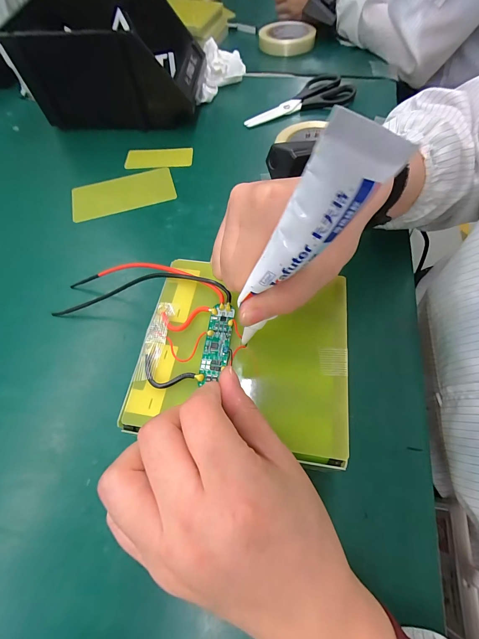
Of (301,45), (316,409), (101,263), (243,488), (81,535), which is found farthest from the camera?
(301,45)

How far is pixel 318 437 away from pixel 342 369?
0.157 feet

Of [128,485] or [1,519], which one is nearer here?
[128,485]

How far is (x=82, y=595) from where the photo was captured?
0.204 meters

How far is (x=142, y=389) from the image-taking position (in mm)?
197

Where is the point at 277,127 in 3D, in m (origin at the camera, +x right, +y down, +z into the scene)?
(0.059, -0.296, 0.451)

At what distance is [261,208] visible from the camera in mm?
142

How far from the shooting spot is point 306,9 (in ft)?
1.853

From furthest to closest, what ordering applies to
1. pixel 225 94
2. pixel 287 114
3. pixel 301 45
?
pixel 301 45, pixel 225 94, pixel 287 114

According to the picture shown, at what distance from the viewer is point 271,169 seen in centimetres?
23.8

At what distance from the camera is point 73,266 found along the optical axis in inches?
13.33

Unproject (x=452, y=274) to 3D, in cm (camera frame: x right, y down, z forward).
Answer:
(17.0, -3.6, 23.3)

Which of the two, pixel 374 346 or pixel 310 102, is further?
pixel 310 102

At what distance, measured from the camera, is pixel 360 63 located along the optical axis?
0.534 metres

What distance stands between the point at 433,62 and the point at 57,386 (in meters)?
0.785

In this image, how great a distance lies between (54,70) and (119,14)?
13.6 cm

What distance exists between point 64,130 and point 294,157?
1.435 feet

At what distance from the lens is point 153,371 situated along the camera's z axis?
7.80 inches

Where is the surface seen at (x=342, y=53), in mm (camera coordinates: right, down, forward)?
(198, -514, 564)

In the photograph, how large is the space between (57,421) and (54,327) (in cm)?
9.7

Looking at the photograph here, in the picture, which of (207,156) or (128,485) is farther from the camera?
(207,156)

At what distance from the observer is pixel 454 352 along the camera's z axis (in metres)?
0.222

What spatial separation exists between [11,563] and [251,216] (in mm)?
295
